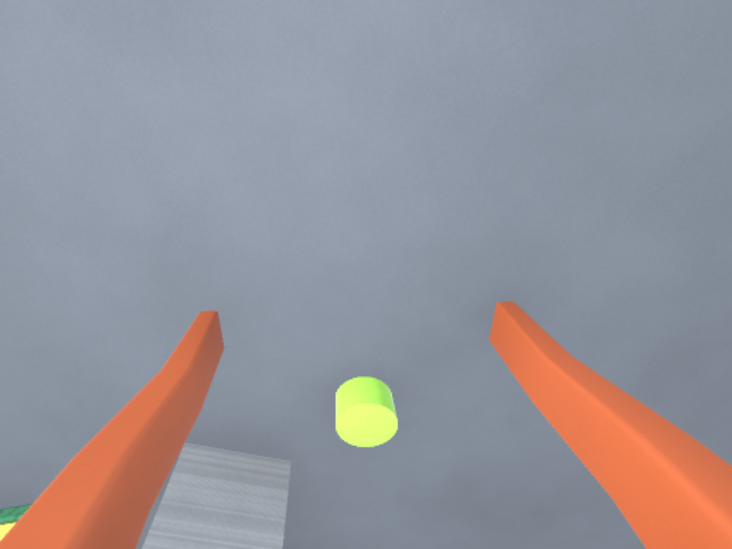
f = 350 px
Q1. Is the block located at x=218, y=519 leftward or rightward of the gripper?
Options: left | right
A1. left

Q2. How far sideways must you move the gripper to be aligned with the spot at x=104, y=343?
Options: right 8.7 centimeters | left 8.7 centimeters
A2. left 8.7 centimeters

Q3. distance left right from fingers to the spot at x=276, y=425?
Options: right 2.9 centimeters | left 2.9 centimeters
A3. left 2.9 centimeters

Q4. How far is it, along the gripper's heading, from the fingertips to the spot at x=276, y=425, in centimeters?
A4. 0.7 centimeters

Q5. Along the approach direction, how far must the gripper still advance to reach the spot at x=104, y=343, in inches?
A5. 0.3 inches

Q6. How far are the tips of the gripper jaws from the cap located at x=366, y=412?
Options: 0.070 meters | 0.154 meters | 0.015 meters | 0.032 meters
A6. 0.032 meters

